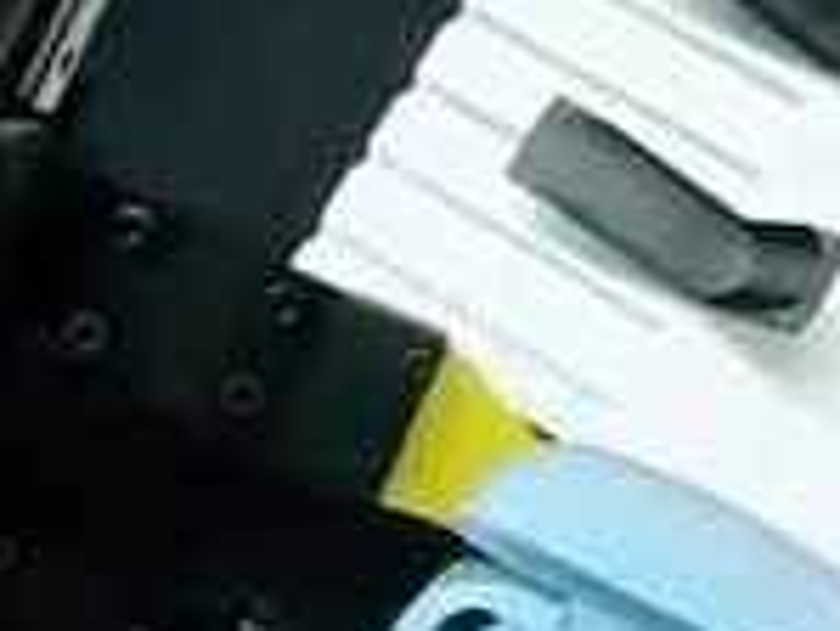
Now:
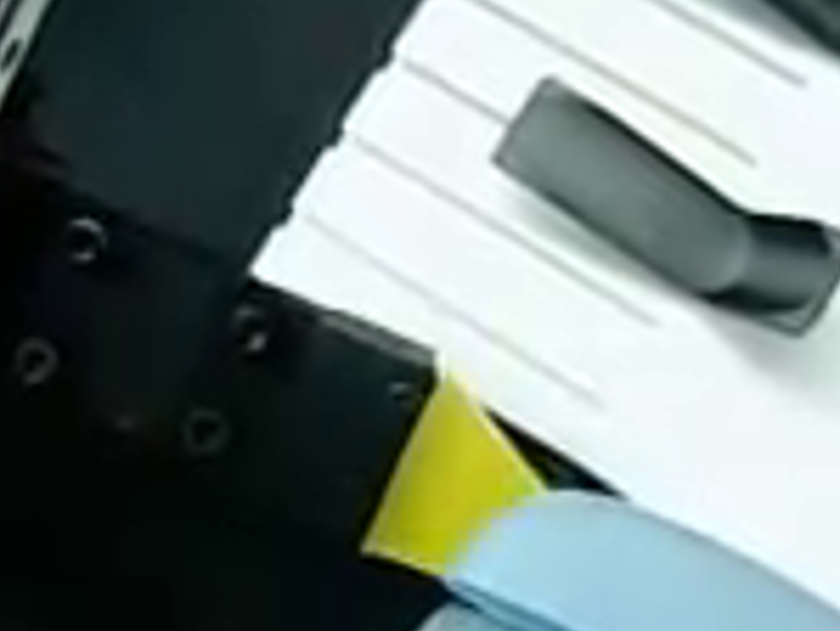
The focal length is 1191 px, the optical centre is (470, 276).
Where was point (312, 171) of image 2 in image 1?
[340, 186]
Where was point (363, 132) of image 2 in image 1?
[387, 149]
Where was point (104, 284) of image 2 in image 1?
[150, 266]
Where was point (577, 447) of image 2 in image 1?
[585, 434]
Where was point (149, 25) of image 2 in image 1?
[184, 50]
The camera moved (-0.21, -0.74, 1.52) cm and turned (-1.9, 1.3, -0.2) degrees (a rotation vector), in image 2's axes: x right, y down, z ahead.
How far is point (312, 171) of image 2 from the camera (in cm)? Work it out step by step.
In image 1: (340, 186)
Lens distortion: small
Corrected for the turn = (340, 186) rotated by (1.9, -1.3, 0.2) degrees = (313, 145)
Disparity in y = 145 − 171 = -26 px
Pixels from centre = 145 − 276 = -131 px
Depth = (focal length × move down − pixels from centre × move ahead) / disparity = (1191 × (-0.74) − (-131) × 1.52) / (-26) = (-881.34 − (-199.12)) / (-26) = -682.22 / (-26) = 26.2 cm
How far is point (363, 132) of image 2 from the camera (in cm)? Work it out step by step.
In image 1: (387, 149)
Lens distortion: small
Corrected for the turn = (387, 149) rotated by (1.9, -1.3, 0.2) degrees = (360, 108)
Disparity in y = 108 − 132 = -24 px
Pixels from centre = 108 − 276 = -168 px
Depth = (focal length × move down − pixels from centre × move ahead) / disparity = (1191 × (-0.74) − (-168) × 1.52) / (-24) = (-881.34 − (-255.36)) / (-24) = -625.98 / (-24) = 26.1 cm
